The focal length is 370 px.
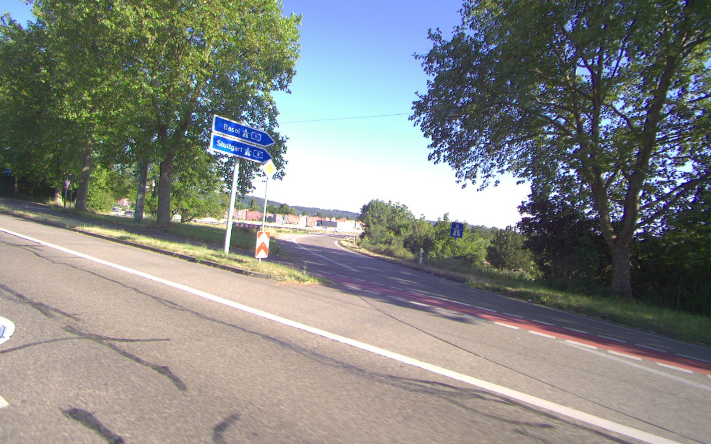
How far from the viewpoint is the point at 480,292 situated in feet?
47.2

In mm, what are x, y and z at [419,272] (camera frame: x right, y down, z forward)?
(3454, 2154, 20313)

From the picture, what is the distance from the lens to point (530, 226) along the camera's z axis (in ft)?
62.0

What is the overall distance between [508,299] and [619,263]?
6.24 meters

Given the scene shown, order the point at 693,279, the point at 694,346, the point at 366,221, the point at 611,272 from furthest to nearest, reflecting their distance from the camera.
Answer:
1. the point at 366,221
2. the point at 611,272
3. the point at 693,279
4. the point at 694,346

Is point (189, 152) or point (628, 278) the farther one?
point (189, 152)

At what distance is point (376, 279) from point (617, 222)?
45.2ft

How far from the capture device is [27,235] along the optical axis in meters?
12.2

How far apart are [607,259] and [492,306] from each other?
9.49 m

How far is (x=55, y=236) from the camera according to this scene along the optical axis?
517 inches

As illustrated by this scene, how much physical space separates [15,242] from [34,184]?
172 feet

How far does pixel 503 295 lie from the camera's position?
14.6m

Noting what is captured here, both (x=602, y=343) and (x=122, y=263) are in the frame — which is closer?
(x=602, y=343)

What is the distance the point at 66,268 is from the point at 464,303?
9.64 meters

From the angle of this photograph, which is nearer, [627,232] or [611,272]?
[627,232]

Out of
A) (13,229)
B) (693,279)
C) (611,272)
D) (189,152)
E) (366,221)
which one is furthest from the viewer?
(366,221)

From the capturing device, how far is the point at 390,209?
72849 millimetres

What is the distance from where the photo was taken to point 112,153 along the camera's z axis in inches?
789

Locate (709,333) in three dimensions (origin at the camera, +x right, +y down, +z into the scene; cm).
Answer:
(964, 266, 999)

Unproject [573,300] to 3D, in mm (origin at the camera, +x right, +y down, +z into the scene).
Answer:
(7846, 2397, 13236)

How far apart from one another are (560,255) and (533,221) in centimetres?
207

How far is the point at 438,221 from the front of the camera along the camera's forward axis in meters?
35.8

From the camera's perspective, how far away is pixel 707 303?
15.0 m
